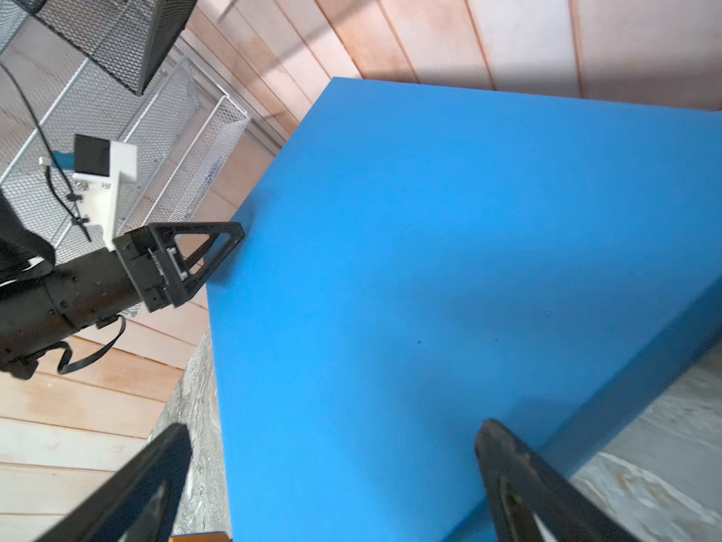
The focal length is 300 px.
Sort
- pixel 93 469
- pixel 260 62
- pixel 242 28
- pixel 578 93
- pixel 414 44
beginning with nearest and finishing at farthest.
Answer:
pixel 578 93 < pixel 414 44 < pixel 242 28 < pixel 260 62 < pixel 93 469

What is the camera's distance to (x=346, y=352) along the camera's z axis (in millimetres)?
159

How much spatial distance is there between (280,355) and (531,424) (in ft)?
0.446

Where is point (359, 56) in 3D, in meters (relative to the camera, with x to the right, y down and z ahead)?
(-0.003, -0.226, 0.341)

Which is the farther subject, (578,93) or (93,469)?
(93,469)

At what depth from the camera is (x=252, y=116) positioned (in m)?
0.537

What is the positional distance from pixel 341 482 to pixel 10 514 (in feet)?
2.243

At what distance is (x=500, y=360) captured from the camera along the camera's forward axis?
116 millimetres

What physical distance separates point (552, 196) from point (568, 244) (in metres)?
0.023

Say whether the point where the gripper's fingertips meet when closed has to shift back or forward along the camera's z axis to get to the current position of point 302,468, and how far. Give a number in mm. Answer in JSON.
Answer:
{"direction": "forward", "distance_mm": 49}

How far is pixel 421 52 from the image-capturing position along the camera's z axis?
0.303 m

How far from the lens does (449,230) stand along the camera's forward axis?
6.09 inches

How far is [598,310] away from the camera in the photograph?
106 mm

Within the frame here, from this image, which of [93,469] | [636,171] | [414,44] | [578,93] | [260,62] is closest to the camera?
[636,171]

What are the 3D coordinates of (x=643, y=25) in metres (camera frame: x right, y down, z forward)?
(0.187, -0.152, 0.216)

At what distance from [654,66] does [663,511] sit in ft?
0.853

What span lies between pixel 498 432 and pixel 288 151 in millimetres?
316

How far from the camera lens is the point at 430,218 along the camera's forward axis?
0.542 feet

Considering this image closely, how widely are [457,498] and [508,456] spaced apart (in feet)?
0.103

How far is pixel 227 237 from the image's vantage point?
10.68 inches

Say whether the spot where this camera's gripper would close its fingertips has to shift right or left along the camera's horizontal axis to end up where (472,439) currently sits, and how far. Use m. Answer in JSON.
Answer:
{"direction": "right", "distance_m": 0.045}

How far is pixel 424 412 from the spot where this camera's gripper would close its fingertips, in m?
0.042

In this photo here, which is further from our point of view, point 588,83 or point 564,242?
point 588,83

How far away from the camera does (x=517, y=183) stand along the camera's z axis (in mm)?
144

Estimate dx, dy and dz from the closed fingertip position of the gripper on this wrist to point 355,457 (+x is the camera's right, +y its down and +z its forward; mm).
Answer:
(4, 25, 36)

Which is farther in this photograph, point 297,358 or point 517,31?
point 517,31

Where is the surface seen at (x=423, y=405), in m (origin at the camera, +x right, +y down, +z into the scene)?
(0.024, 0.050, 0.125)
